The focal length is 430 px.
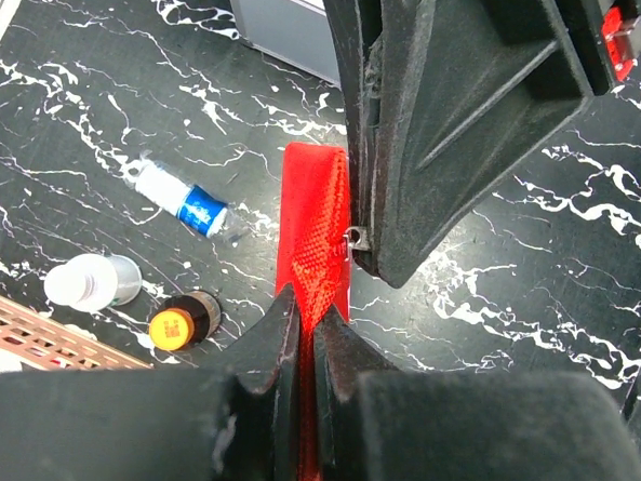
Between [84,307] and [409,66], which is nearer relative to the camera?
[409,66]

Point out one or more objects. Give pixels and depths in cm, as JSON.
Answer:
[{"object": "white-capped bottle", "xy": [91, 280], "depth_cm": 30.8}, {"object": "blue label", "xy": [185, 199], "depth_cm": 37.3}, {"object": "orange cap", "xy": [179, 320], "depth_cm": 30.1}]

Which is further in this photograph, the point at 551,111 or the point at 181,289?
the point at 181,289

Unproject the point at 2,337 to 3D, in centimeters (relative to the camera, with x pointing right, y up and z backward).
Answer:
(-24.7, -7.6, -32.1)

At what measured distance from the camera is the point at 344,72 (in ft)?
0.420

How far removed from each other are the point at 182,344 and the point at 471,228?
0.286 metres

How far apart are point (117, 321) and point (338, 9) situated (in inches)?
14.33

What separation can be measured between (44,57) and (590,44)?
1.503 ft

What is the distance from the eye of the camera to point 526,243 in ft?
1.376

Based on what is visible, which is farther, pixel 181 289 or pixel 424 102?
pixel 181 289

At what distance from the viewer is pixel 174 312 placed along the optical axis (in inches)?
11.86

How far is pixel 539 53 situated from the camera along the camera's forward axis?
0.113 m

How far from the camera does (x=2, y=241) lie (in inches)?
15.33

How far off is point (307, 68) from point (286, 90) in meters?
0.028

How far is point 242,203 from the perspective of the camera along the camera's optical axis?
1.327ft

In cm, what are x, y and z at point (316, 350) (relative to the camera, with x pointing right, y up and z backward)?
(-0.1, -2.3, -8.9)

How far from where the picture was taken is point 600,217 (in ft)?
1.395

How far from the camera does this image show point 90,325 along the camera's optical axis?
0.391 m
